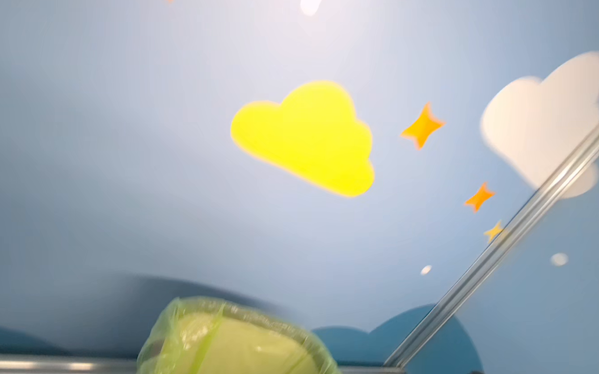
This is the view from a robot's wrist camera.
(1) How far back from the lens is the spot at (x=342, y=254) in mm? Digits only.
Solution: 559
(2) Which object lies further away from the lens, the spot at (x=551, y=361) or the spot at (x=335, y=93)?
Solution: spot at (x=551, y=361)
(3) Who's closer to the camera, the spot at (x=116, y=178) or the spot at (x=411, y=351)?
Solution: spot at (x=116, y=178)
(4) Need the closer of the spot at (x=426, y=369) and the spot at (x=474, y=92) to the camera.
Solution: spot at (x=474, y=92)
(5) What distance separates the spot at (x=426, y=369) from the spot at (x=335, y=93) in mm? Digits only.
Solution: 759
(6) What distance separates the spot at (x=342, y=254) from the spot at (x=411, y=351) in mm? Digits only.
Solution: 470
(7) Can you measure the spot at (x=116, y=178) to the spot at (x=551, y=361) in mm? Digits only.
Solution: 849
